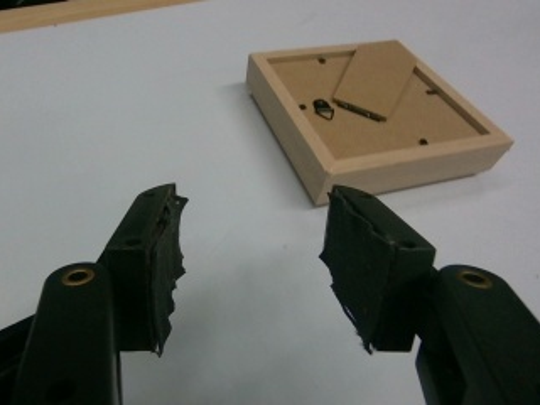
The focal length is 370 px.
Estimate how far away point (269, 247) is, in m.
0.19
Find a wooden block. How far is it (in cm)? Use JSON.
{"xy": [378, 71], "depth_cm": 24.4}
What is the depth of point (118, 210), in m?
0.20
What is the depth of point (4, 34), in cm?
31.6
